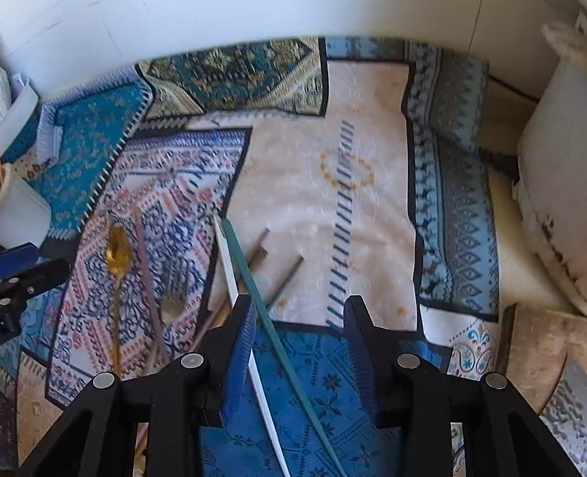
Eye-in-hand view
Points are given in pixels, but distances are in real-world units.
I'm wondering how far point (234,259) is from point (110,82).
34.1 centimeters
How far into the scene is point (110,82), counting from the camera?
33.1 centimeters
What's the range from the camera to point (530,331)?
17.2 centimeters
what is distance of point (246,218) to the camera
25.7 centimeters
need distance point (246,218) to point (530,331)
26.1 centimeters
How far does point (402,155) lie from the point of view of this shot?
27.4 centimeters
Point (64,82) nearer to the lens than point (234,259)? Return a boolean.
false
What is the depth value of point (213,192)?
27.3 centimeters
